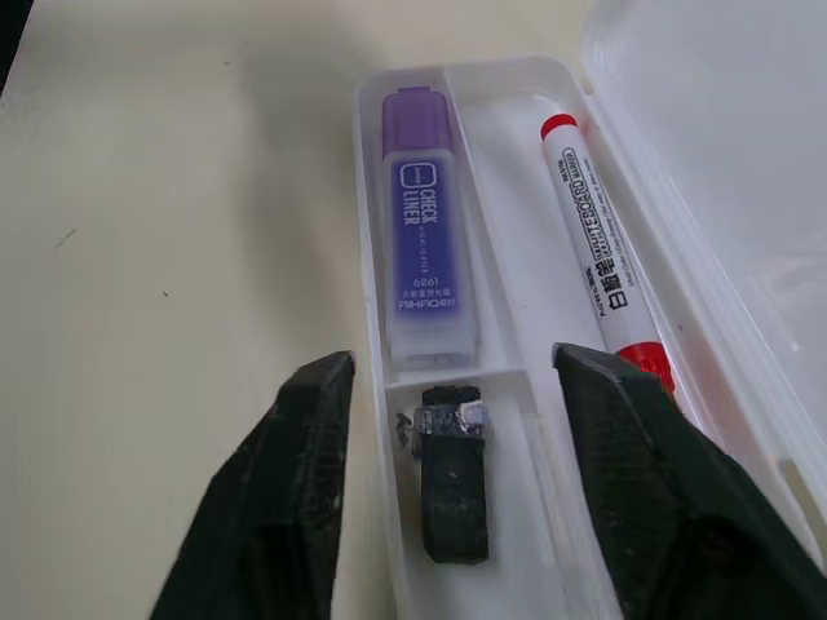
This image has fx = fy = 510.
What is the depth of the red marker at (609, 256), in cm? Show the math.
Actual span ~ 1.4 cm
Edge pixels: (580, 267), (627, 251)
Span in pixels = sqrt((627 - 580)**2 + (267 - 251)**2) = 50 px
Depth = focal length * actual span / span in pixels = 510 * 1.4 / 50 = 14.3 cm
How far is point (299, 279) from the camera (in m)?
0.167
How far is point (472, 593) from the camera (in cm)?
11.7
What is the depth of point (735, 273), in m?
0.140
